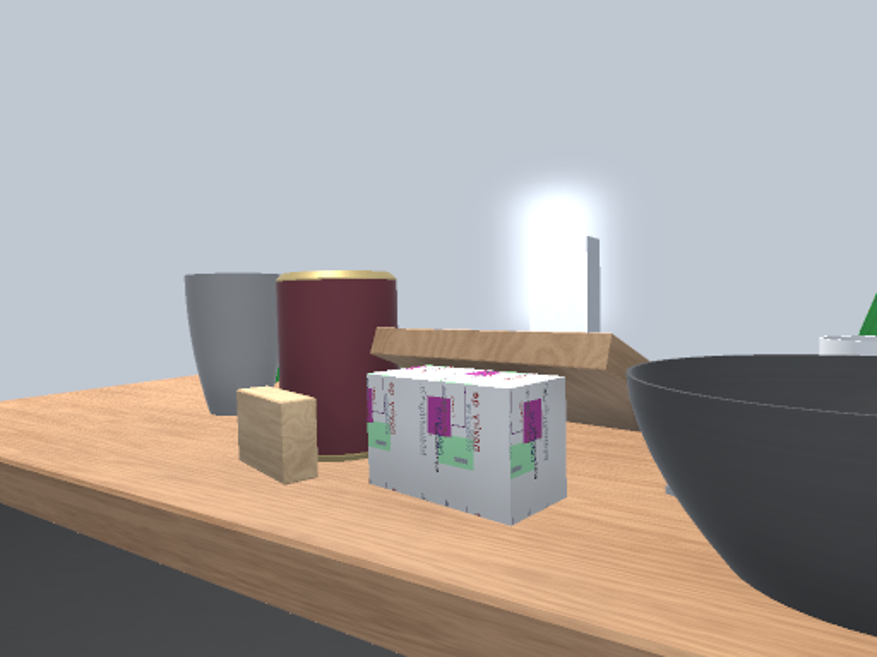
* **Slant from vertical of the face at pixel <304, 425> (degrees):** 0
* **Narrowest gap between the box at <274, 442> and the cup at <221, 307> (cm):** 13
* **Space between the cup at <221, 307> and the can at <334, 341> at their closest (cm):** 10
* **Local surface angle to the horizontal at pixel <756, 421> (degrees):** 83
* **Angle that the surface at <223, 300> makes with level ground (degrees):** 87
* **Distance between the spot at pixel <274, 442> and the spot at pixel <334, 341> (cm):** 6
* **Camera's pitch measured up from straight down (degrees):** 87
